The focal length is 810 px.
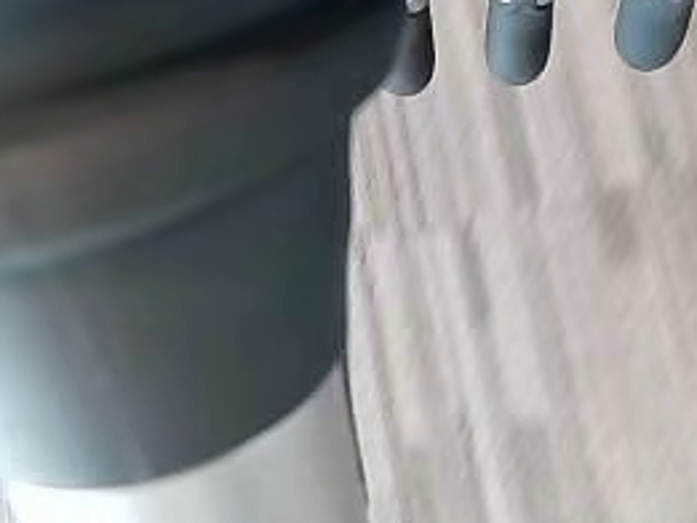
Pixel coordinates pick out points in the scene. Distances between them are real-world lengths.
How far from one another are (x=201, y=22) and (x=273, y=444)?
3.6cm

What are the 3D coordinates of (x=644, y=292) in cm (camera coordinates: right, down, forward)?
(22.8, 2.5, 60.3)

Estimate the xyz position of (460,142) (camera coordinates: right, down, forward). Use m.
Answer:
(0.098, -0.102, 0.686)

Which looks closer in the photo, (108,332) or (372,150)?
(108,332)

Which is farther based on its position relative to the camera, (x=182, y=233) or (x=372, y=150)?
(x=372, y=150)

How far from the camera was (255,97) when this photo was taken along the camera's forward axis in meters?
0.06

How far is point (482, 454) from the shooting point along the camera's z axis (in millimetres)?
682

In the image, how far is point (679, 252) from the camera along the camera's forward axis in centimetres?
58.8

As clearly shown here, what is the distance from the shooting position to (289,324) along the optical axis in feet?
0.23

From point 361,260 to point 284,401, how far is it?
2.204ft

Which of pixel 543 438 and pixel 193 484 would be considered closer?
pixel 193 484

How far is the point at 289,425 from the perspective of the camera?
73 millimetres

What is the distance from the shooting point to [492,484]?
0.68m

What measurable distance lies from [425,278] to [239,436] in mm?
643

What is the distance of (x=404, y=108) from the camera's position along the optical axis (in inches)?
28.20

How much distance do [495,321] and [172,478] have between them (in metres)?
0.62

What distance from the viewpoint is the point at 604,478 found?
0.63m

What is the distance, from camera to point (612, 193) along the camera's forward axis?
0.61 m

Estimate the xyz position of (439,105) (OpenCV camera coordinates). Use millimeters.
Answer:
(80, -137, 697)
